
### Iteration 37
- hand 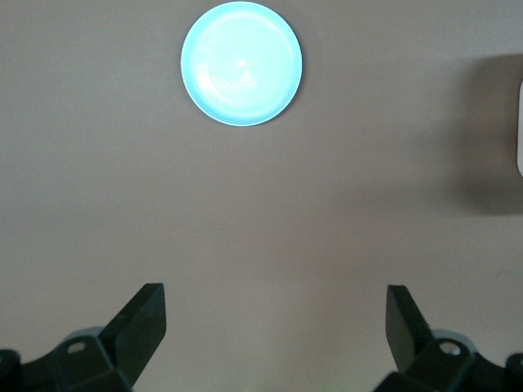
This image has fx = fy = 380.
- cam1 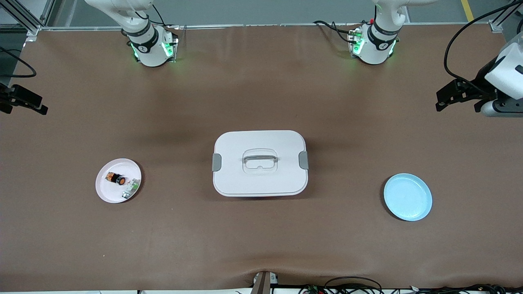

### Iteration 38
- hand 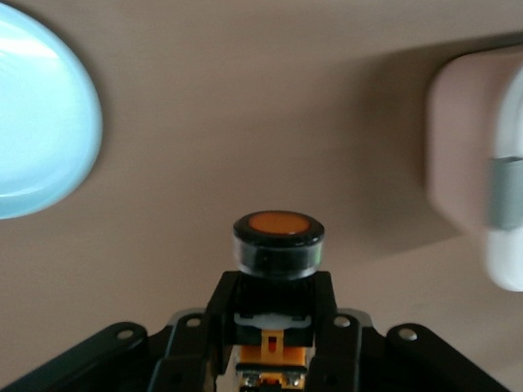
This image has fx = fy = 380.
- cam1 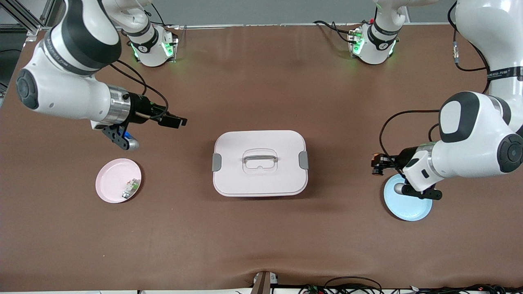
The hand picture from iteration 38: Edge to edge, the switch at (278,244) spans 3.2 centimetres.
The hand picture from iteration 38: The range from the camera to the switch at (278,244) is 12.9 centimetres.
